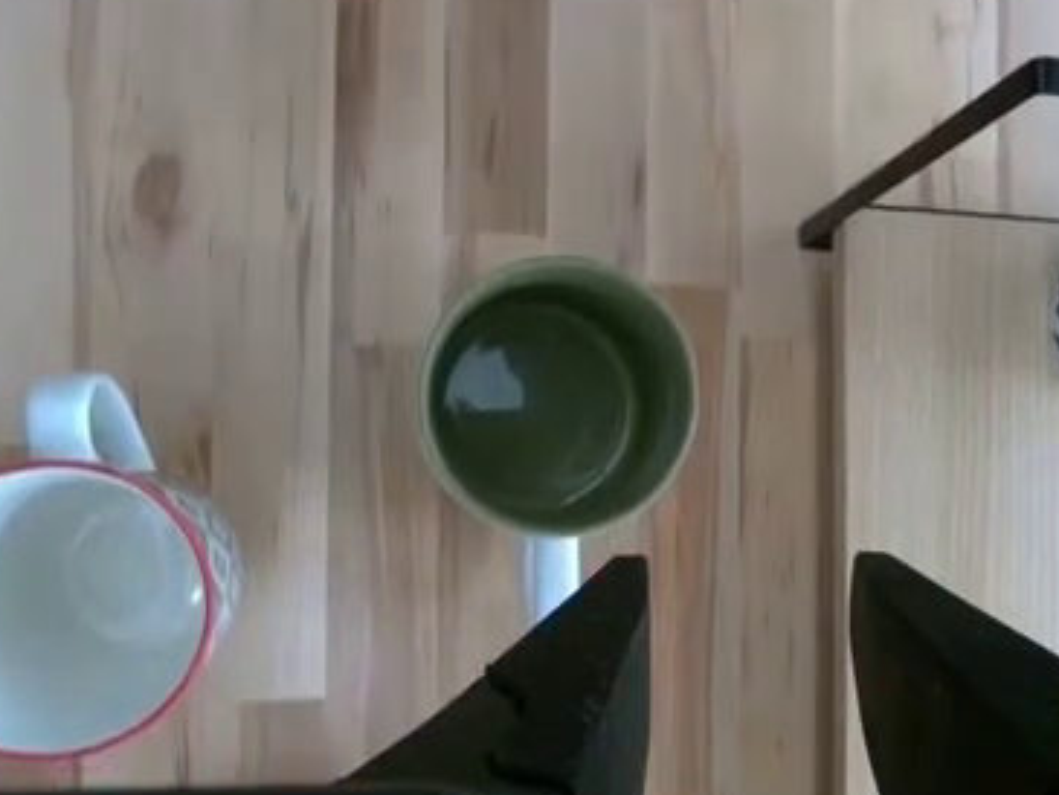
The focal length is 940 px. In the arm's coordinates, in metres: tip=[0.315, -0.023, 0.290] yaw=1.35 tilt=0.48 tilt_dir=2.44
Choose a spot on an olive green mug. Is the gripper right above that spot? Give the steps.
Olive green mug: at (558, 378)
Spot straight below the gripper: (553, 530)
Offset right in the image ≈ 0.011 m
Offset up in the image ≈ 0.061 m
Image right, in the arm's axes = (cos(yaw), sin(yaw)) = (cos(1.35), sin(1.35)) = (0.219, 0.976)
Image up, in the arm's axes = (-sin(yaw), cos(yaw)) = (-0.976, 0.219)
Move = offset right · image right + offset up · image up = 0.011 · (0.219, 0.976) + 0.061 · (-0.976, 0.219) = (-0.057, 0.024) m
Goal = tip + move = (0.315, -0.023) + (-0.057, 0.024) = (0.258, 0.001) m
Distance to move = √((-0.057)² + 0.024²) = 0.062 m
Lined up (within 0.02 m)? 0.062 ≥ 0.02, so no
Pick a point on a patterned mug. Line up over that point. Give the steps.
Patterned mug: at (62, 575)
Spot straight below the gripper: (553, 530)
Offset right in the image ≈ -0.175 m
Offset up in the image ≈ -0.018 m
Image right, in the arm's axes = (cos(yaw), sin(yaw)) = (cos(1.35), sin(1.35)) = (0.219, 0.976)
Image up, in the arm's axes = (-sin(yaw), cos(yaw)) = (-0.976, 0.219)
Move = offset right · image right + offset up · image up = -0.175 · (0.219, 0.976) + (-0.018) · (-0.976, 0.219) = (-0.021, -0.175) m
Goal = tip + move = (0.315, -0.023) + (-0.021, -0.175) = (0.294, -0.198) m
Distance to move = √((-0.021)² + (-0.175)²) = 0.176 m
Lined up to begin with (within 0.02 m)? 0.176 ≥ 0.02, so no
